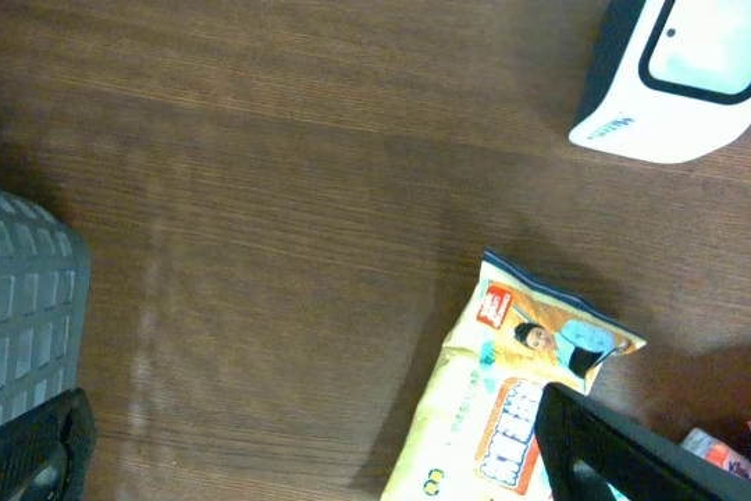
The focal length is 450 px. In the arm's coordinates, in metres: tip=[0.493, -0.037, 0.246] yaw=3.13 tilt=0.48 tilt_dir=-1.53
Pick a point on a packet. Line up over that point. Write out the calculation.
Packet: pixel (531, 338)
Where the gripper would land: (327, 303)
Gap right in the picture ≈ 0.137 m
Gap up in the picture ≈ -0.017 m
Picture right, in the arm's axes = (cos(yaw), sin(yaw)) = (cos(3.13), sin(3.13)) = (-1.000, 0.012)
Picture up, in the arm's axes = (-sin(yaw), cos(yaw)) = (-0.012, -1.000)
Move = gap right · picture right + gap up · picture up = 0.137 · (-1.000, 0.012) + (-0.017) · (-0.012, -1.000) = (-0.137, 0.019) m
Goal = tip + move = (0.493, -0.037) + (-0.137, 0.019) = (0.356, -0.018) m
Length of the move = √((-0.137)² + 0.019²) = 0.138 m
Lined up to begin with (within 0.02 m)? 0.138 ≥ 0.02, so no
